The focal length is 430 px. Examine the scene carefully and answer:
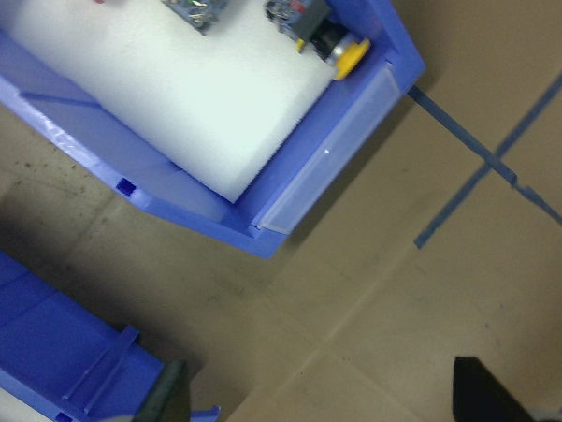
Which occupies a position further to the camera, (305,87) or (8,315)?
(305,87)

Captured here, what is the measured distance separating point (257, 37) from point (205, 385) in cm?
32.9

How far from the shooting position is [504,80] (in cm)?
37.2

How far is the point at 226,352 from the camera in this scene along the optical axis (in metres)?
0.421

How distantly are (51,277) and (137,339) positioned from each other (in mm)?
99

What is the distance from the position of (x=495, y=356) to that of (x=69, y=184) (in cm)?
43.5

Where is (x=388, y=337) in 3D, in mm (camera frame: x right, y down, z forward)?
(104, 122, 416)

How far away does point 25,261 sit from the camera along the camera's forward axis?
0.407 meters

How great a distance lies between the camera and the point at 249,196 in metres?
0.369

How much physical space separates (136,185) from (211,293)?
0.618 ft

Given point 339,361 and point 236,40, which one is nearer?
point 236,40

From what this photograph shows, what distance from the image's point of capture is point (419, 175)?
15.28 inches

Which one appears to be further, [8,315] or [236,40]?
[236,40]

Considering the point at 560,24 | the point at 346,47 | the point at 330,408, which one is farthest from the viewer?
the point at 330,408

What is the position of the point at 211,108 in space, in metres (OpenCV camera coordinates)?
(-0.060, -0.089, 0.375)

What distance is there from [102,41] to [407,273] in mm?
334

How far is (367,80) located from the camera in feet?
0.991

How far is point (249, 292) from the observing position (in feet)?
1.344

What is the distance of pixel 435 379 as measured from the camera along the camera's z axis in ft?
1.391

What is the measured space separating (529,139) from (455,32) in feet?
0.380

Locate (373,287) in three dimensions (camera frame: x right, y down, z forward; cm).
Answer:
(8.8, 7.3, 40.8)

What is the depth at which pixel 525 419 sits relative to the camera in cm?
10.8

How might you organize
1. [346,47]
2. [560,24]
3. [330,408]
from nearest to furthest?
1. [346,47]
2. [560,24]
3. [330,408]
